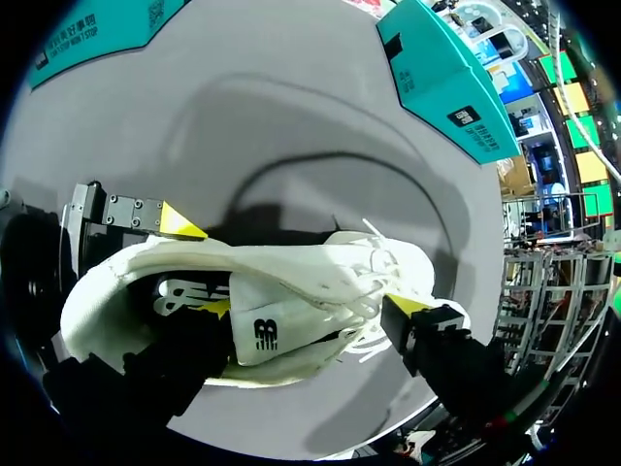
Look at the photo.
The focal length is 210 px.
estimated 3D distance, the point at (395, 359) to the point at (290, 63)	43.1cm
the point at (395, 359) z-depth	23.7cm
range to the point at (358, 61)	25.2cm
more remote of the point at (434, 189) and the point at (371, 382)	The point at (434, 189)
